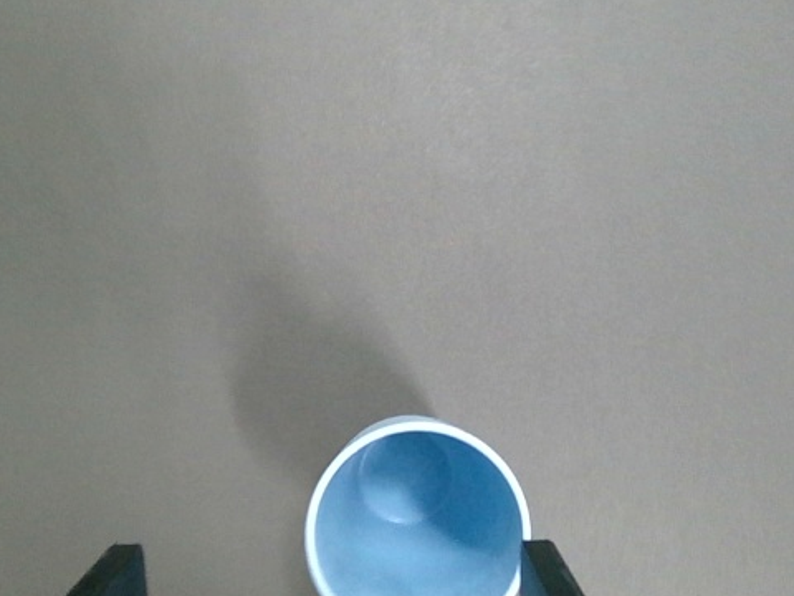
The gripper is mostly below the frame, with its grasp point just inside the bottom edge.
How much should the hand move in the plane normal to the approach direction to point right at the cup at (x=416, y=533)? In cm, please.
Move 2.9 centimeters right and 4.0 centimeters down.
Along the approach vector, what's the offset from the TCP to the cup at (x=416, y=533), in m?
0.135 meters more.
